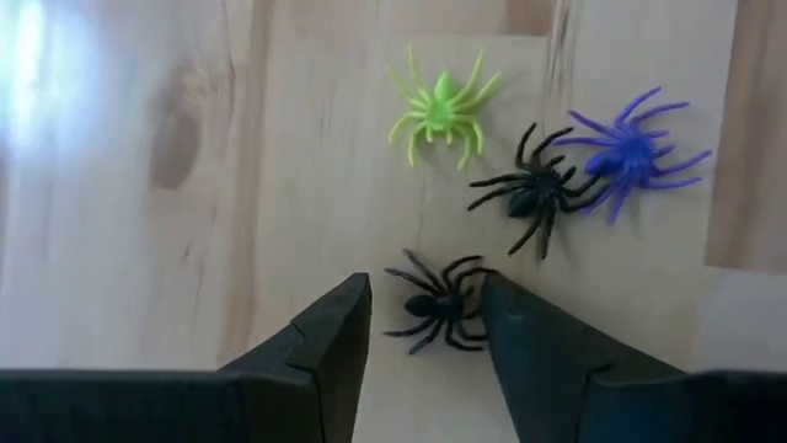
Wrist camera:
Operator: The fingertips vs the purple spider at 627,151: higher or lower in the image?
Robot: lower
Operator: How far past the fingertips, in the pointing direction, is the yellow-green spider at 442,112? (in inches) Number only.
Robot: 0.7
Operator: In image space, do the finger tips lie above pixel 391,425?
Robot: yes
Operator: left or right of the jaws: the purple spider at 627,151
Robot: right
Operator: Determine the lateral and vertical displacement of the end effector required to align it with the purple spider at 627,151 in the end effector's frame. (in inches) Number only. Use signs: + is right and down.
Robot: [1.9, -1.5]
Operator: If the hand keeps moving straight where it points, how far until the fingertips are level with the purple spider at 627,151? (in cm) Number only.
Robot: 0.5
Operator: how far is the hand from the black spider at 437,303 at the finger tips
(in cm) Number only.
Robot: 0.3
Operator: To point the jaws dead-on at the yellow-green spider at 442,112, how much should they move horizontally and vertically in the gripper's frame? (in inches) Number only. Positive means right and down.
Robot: [0.1, -1.8]
